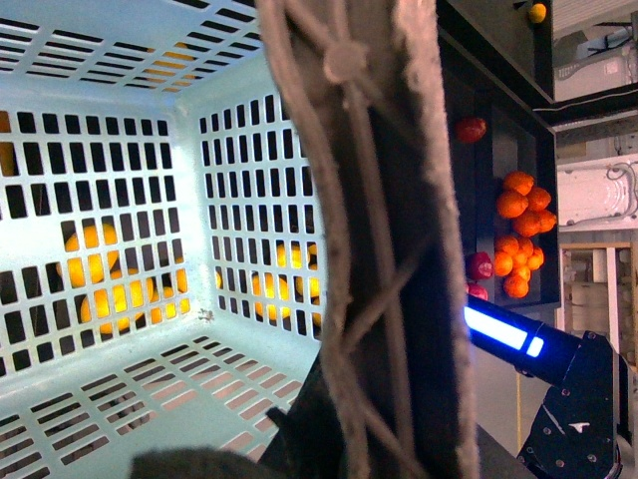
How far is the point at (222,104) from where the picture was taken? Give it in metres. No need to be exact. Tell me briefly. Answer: From the viewpoint of this photo, the point at (222,104) is 0.30 metres away.
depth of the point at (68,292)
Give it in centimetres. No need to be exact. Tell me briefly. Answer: The point at (68,292) is at a depth of 28 centimetres.
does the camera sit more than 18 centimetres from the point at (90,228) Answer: yes
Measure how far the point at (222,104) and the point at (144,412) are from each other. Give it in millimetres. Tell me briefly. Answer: Taking depth into account, the point at (222,104) and the point at (144,412) are 224 millimetres apart.
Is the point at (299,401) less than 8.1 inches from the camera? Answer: yes
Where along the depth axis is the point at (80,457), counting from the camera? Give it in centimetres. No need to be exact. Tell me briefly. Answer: The camera sees the point at (80,457) at a depth of 22 centimetres.
